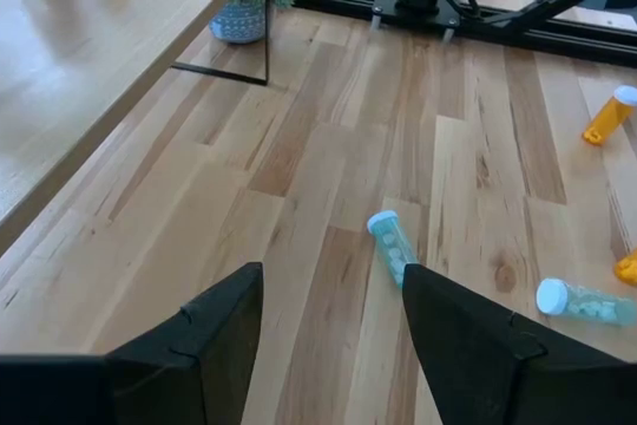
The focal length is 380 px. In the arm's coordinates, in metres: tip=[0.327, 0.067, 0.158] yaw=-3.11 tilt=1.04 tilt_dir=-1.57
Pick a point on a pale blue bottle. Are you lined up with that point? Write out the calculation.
Pale blue bottle: at (393, 243)
Going straight down, the gripper lands at: (309, 419)
Gap right in the image ≈ 0.069 m
Gap up in the image ≈ 0.128 m
Image right, in the arm's axes = (cos(yaw), sin(yaw)) = (cos(-3.11), sin(-3.11)) = (-1.000, -0.032)
Image up, in the arm's axes = (-sin(yaw), cos(yaw)) = (0.032, -1.000)
Move = gap right · image right + gap up · image up = 0.069 · (-1.000, -0.032) + 0.128 · (0.032, -1.000) = (-0.065, -0.130) m
Goal = tip + move = (0.327, 0.067) + (-0.065, -0.130) = (0.262, -0.063) m
Length of the move = √((-0.065)² + (-0.130)²) = 0.145 m
Lined up (within 0.02 m)? 0.145 ≥ 0.02, so no
